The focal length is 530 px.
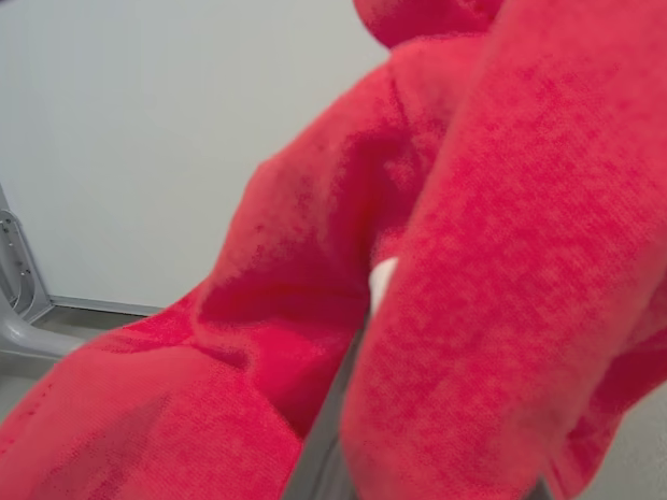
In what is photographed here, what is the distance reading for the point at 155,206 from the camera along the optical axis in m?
0.817

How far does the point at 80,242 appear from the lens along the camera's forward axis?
89.3cm

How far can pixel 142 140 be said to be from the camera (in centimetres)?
77.0

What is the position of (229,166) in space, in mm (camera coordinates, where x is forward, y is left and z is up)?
(748, 139, 114)

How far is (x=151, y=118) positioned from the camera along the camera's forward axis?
74.9 centimetres

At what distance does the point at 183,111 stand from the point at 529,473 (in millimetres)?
737

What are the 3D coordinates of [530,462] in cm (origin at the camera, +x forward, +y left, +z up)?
(5.7, -2.3, -2.4)

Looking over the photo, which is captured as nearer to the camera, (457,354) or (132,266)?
(457,354)

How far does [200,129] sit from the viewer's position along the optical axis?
0.735 m

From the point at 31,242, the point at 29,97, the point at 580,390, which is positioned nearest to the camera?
the point at 580,390

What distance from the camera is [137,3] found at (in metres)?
0.681

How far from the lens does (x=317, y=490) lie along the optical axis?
2.51 inches

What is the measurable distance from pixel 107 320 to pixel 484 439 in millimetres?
986

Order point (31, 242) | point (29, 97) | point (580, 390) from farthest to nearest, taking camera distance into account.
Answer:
point (31, 242), point (29, 97), point (580, 390)

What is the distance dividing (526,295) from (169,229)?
815mm

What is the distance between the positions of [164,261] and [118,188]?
0.128 meters

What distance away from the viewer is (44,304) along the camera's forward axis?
96.7 centimetres

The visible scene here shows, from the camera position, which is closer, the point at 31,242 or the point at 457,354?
the point at 457,354

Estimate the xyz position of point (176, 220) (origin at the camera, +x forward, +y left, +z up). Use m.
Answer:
(0.817, 0.229, 0.042)

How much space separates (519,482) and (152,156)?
78.5 centimetres

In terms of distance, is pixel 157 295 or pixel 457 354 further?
pixel 157 295

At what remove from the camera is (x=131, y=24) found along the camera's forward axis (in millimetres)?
696

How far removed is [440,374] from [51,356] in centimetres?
88.8
